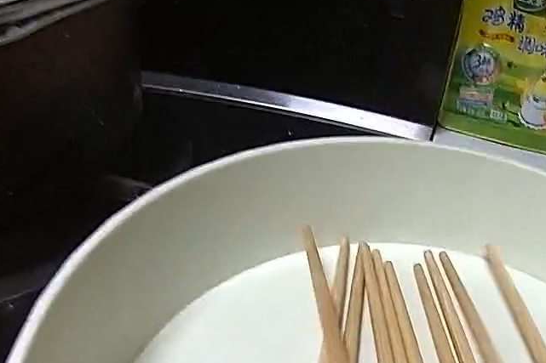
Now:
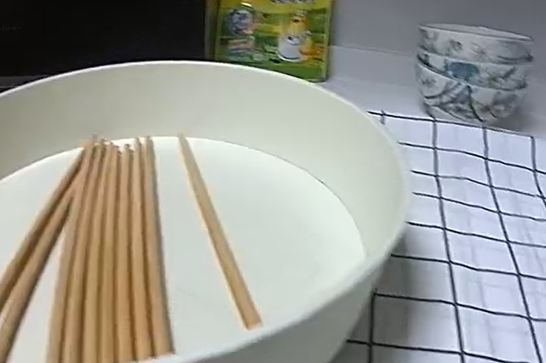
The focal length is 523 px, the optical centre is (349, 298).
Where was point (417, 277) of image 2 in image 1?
out of view
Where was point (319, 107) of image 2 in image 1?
out of view
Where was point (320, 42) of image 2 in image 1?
out of view
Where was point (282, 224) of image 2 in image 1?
out of view
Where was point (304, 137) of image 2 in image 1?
out of view
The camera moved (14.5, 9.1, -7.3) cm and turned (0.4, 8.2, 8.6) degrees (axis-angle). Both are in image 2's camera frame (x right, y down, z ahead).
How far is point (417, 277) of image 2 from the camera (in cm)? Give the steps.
In image 1: out of view, so can't triangulate
Depth by eye ≈ 31.0 cm
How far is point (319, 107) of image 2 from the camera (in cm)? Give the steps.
In image 1: out of view, so can't triangulate
Depth by eye ≈ 31.2 cm
